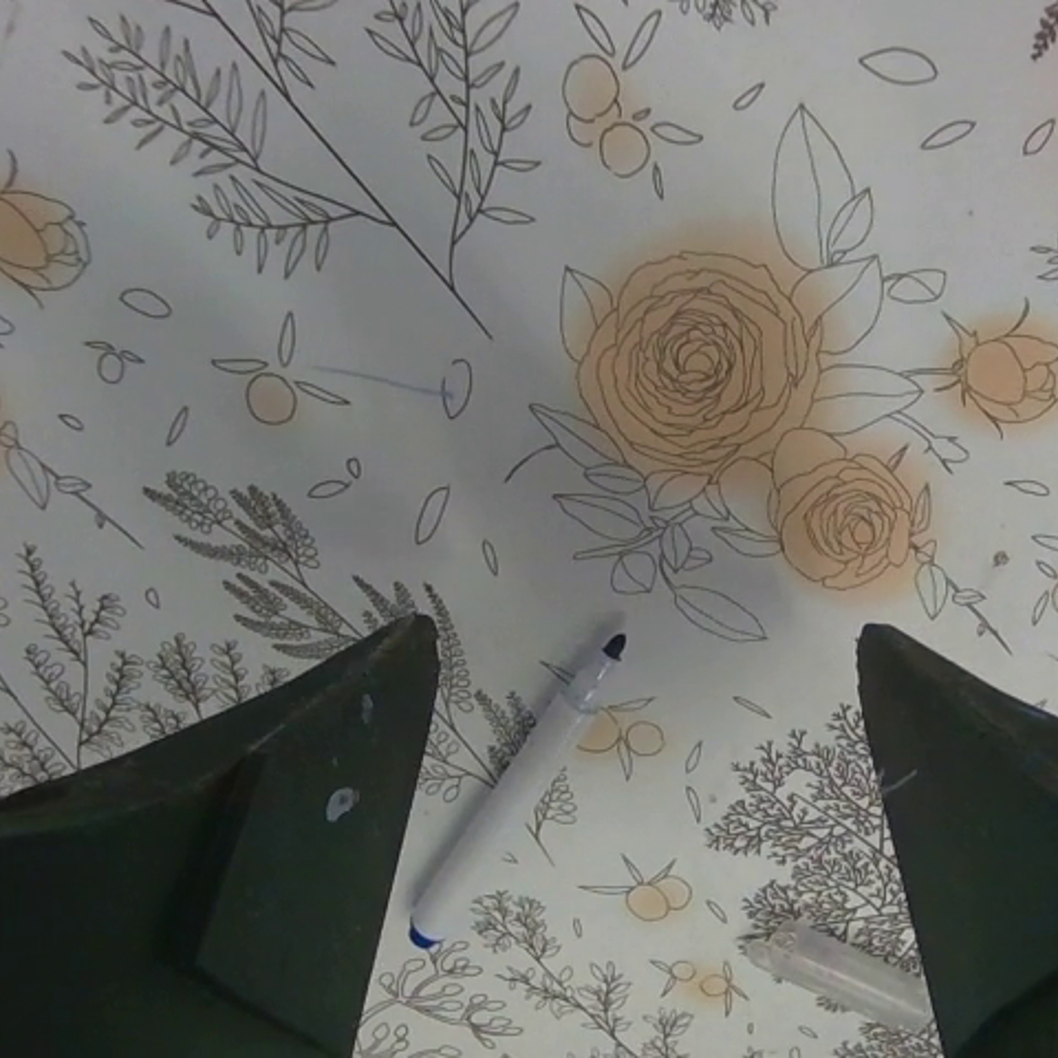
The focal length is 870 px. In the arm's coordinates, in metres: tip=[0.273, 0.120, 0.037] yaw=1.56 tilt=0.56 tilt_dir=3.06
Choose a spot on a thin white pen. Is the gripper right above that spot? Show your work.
Thin white pen: pixel (565, 717)
Where the gripper would land: (641, 596)
Gap right in the picture: about -0.015 m
Gap up in the picture: about -0.023 m
Picture right, in the arm's axes = (cos(yaw), sin(yaw)) = (cos(1.56), sin(1.56)) = (0.011, 1.000)
Picture up, in the arm's axes = (-sin(yaw), cos(yaw)) = (-1.000, 0.011)
Move = gap right * picture right + gap up * picture up = -0.015 * (0.011, 1.000) + (-0.023) * (-1.000, 0.011) = (0.023, -0.015) m
New position = tip + move = (0.273, 0.120) + (0.023, -0.015) = (0.296, 0.105) m
Distance to move = sqrt(0.023^2 + (-0.015)^2) = 0.027 m
Lined up (within 0.02 m)? 0.027 >= 0.02, so no
